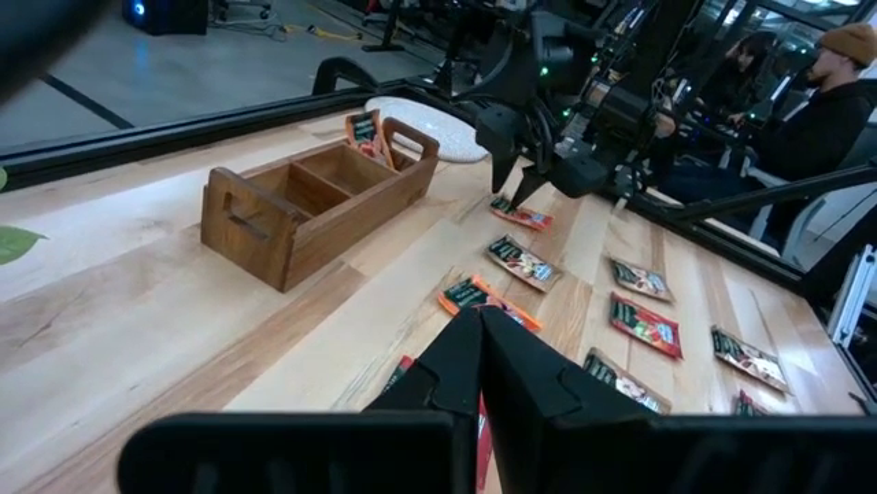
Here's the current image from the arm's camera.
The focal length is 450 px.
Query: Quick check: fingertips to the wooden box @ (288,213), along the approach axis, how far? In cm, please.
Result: 17.5 cm
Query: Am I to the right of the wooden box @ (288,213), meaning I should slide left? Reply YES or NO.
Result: YES
